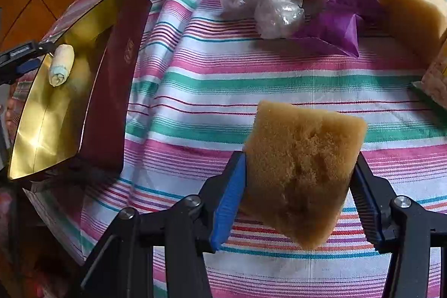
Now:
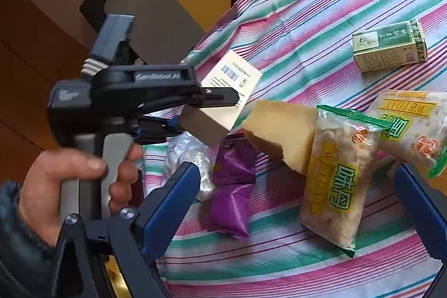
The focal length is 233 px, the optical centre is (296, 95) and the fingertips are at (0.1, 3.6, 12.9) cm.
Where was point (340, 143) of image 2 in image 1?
out of view
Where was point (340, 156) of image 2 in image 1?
out of view
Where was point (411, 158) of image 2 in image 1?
out of view
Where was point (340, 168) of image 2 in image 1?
out of view
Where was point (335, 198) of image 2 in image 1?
out of view
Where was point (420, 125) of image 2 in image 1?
out of view
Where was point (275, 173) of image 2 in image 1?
[376, 40]
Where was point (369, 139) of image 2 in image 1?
out of view
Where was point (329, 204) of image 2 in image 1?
out of view
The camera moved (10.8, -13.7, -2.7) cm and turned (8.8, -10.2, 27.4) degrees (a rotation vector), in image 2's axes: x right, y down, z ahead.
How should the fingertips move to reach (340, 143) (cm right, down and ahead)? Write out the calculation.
Same point in image 1: out of view, so can't triangulate
Estimated depth: about 15.2 cm
Right of the camera = (x - centre x) * depth / focal length = (340 - 296) * 15.2 / 233 = 2.9 cm
Down from the camera = (y - centre y) * depth / focal length = (143 - 95) * 15.2 / 233 = 3.1 cm
Offset = (right, down, depth) - fingertips = (2.9, 3.1, 15.2) - (0.1, 3.6, 12.9) = (2.8, -0.5, 2.3) cm
If I closed now, would that point be between the fingertips? no
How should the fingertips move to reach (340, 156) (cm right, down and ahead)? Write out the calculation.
Same point in image 1: out of view, so can't triangulate
Estimated depth: about 14.9 cm
Right of the camera: about 2.9 cm
Down from the camera: about 4.1 cm
Offset = (right, down, depth) - fingertips = (2.9, 4.1, 14.9) - (0.1, 3.6, 12.9) = (2.8, 0.5, 2.0) cm
If I closed now, would that point be between the fingertips? no
